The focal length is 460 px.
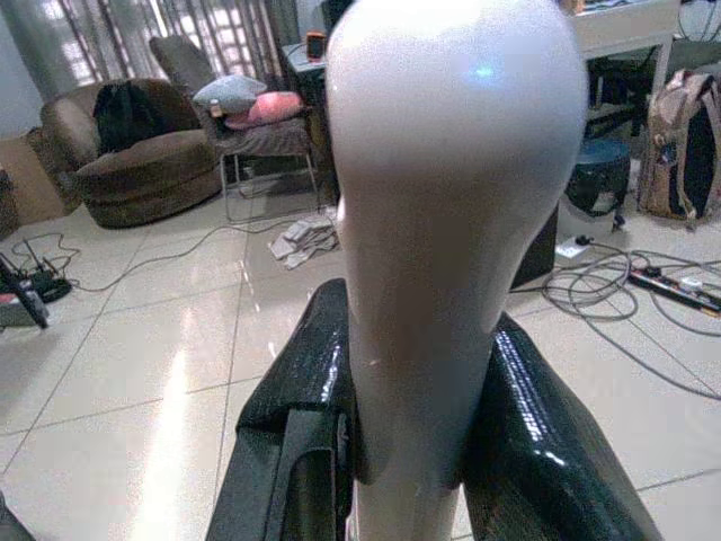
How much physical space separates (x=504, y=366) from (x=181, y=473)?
1.06 metres

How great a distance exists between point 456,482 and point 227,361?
4.028 ft

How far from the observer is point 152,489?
934 mm

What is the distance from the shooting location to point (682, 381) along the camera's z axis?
93.9 cm

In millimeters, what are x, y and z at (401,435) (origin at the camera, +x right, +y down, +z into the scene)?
(5, 23, 65)

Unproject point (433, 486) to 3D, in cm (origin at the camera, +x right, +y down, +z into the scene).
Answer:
(1.1, 3.4, 7.3)

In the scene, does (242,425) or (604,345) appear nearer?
(242,425)

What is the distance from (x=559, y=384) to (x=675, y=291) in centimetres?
129.7

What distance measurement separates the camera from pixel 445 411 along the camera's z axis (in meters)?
0.06

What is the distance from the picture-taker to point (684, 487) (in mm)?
779

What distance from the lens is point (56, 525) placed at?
0.90m

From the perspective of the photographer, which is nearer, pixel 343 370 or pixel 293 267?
pixel 343 370

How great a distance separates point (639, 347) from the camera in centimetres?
102.8

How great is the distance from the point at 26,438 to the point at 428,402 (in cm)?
139.2

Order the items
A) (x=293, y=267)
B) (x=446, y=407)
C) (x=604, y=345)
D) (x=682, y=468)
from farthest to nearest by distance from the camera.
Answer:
(x=293, y=267) → (x=604, y=345) → (x=682, y=468) → (x=446, y=407)

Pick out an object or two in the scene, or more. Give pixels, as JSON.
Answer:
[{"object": "broom", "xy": [444, 224]}]

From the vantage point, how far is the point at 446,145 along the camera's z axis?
0.179 ft

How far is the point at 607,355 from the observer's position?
3.366ft
